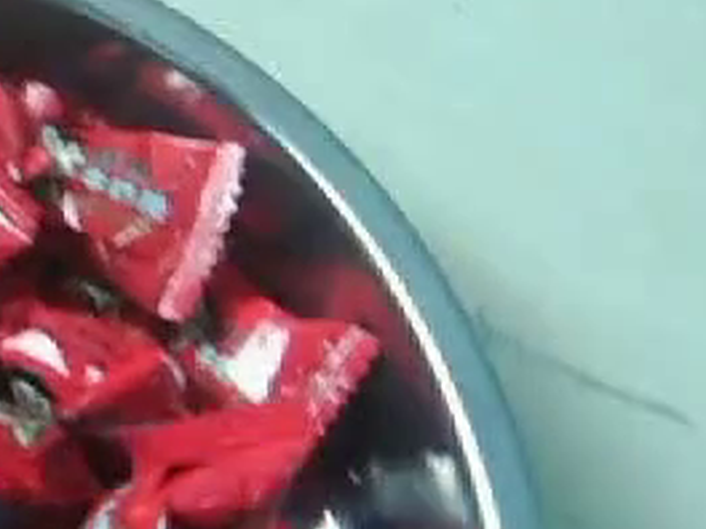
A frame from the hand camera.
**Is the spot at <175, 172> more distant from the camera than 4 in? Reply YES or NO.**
YES

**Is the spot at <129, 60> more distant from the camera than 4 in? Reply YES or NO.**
YES

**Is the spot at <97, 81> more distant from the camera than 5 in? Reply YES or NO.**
YES

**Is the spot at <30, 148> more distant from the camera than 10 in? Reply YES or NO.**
NO

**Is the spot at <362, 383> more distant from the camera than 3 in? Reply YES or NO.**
YES

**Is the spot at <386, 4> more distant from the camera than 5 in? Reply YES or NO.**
YES

